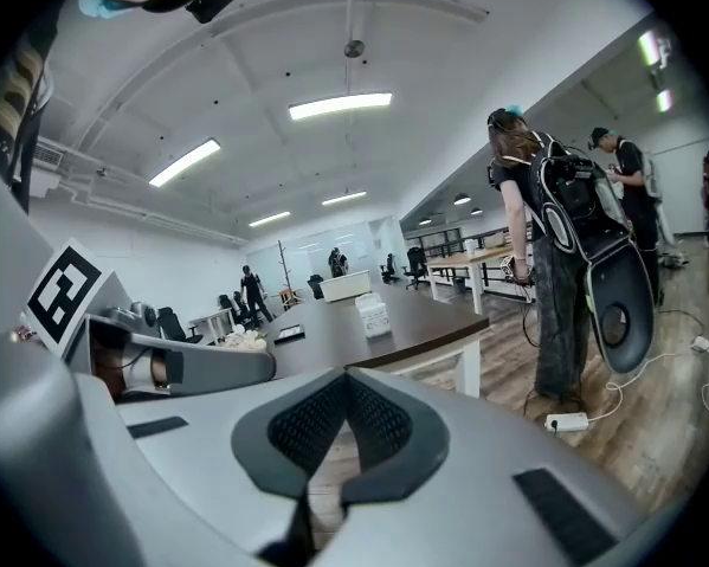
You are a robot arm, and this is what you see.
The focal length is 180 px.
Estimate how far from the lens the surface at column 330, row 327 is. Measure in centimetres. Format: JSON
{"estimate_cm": 64.2}
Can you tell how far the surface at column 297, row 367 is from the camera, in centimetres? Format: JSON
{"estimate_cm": 38.0}
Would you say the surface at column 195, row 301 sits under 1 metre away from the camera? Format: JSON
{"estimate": false}
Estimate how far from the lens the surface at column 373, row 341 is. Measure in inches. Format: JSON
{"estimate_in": 16.8}
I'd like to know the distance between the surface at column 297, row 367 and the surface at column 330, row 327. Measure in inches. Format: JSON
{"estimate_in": 10.5}
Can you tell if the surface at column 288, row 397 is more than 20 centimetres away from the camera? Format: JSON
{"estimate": false}
